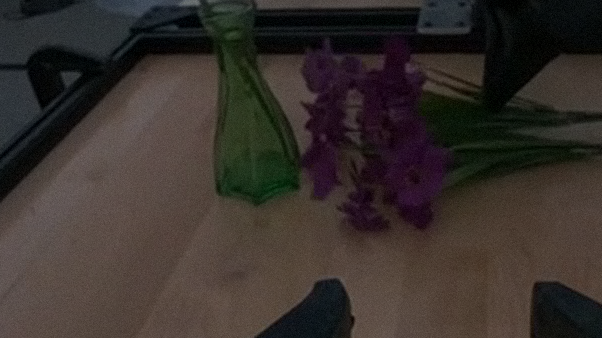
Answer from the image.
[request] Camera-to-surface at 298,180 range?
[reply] It's about 46.5 centimetres away.
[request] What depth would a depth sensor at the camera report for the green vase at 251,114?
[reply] Estimated at 44.0 centimetres.
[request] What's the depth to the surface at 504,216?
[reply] Somewhere near 40.8 centimetres.
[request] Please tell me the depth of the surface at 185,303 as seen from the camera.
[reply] Estimated at 38.5 centimetres.
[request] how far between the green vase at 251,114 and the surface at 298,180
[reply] It comes to 6.0 centimetres.
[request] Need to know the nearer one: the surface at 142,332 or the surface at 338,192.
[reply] The surface at 142,332 is in front.
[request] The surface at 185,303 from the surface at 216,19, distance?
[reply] 17.1 centimetres
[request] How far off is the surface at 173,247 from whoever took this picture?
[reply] About 43.0 centimetres.
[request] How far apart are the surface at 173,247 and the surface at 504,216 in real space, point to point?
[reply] 21.6 centimetres
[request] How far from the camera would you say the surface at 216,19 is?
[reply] Estimated at 40.9 centimetres.
